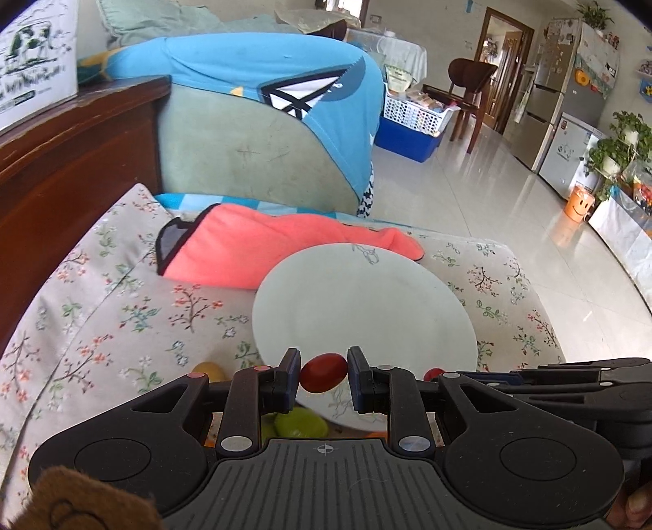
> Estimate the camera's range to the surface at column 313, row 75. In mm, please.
That's 309 mm.
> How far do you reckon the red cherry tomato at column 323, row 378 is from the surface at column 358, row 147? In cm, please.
About 32.7 cm.
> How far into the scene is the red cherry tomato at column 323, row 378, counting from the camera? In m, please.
Around 0.133 m.
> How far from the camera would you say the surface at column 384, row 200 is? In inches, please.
Estimated at 47.5 in.
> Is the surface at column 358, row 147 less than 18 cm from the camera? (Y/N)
N
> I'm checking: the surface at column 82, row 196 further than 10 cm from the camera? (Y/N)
Y
